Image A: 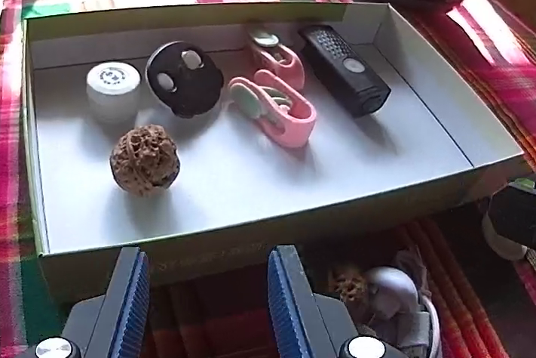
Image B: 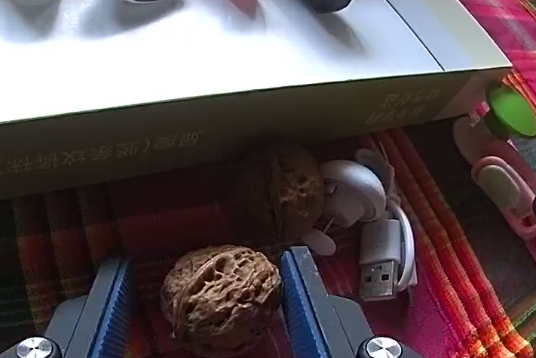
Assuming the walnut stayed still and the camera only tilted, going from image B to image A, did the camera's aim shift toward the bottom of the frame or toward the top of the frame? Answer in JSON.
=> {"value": "toward the bottom of the frame"}
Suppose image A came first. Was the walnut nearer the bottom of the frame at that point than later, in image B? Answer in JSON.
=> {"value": "no"}
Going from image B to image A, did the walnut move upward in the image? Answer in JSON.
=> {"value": "yes"}
